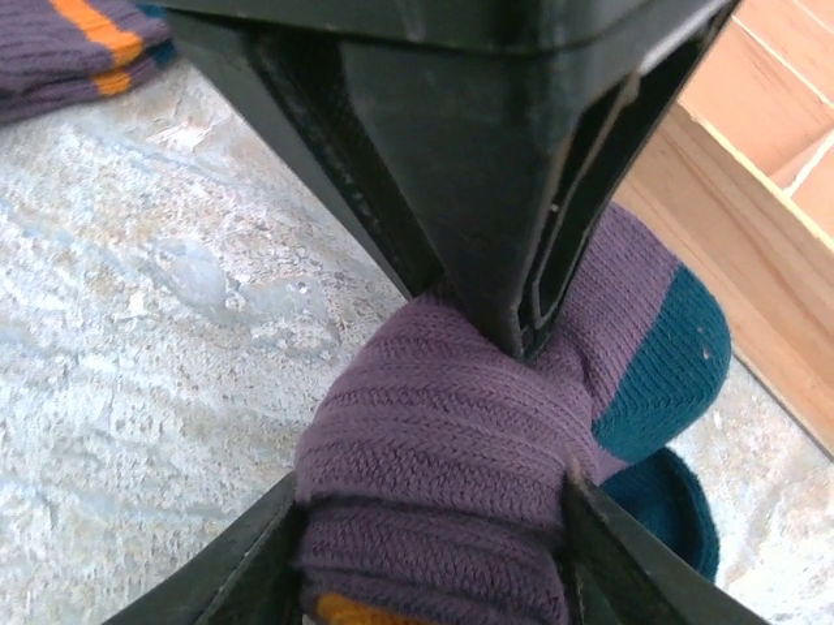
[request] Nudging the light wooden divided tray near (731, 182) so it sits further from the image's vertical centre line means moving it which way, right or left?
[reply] Right.
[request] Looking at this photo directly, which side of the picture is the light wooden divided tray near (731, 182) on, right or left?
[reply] Right.
